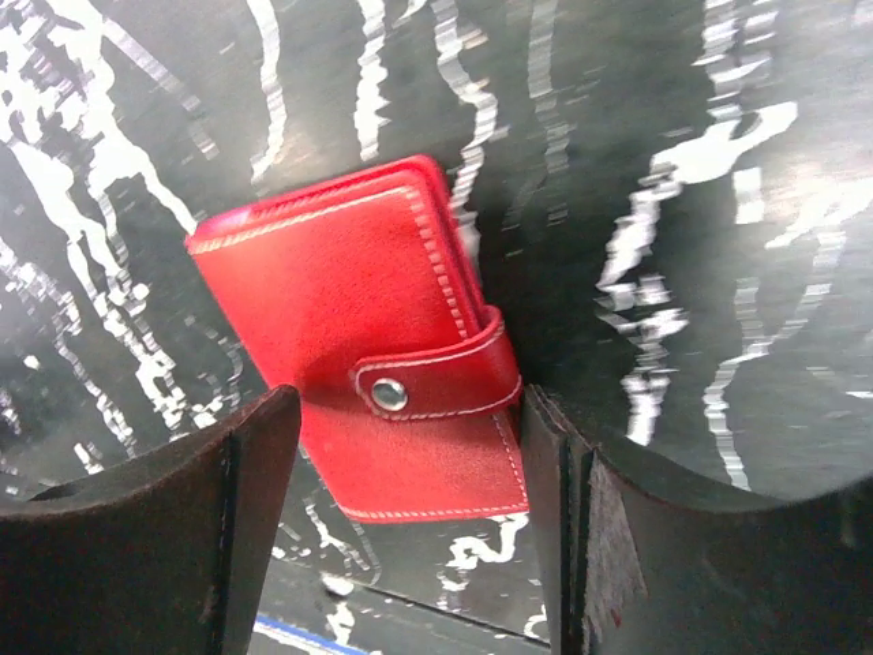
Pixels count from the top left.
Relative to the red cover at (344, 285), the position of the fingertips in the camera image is lower.
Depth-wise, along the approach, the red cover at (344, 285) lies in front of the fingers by 1.0cm.
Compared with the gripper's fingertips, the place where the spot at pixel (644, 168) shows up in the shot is higher.
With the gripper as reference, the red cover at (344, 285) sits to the left.
